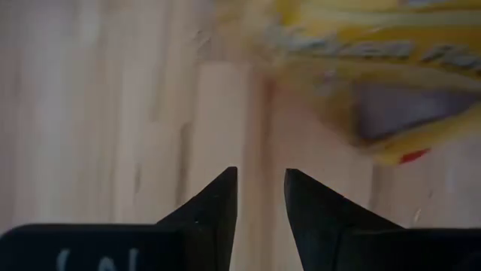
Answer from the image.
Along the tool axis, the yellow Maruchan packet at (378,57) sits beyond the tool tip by 0.081m.
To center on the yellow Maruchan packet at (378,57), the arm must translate right.
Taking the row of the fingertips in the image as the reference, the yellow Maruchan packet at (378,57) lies above it.
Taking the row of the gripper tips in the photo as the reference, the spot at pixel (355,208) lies below it.
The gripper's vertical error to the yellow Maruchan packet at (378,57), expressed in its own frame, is 0.051m up.
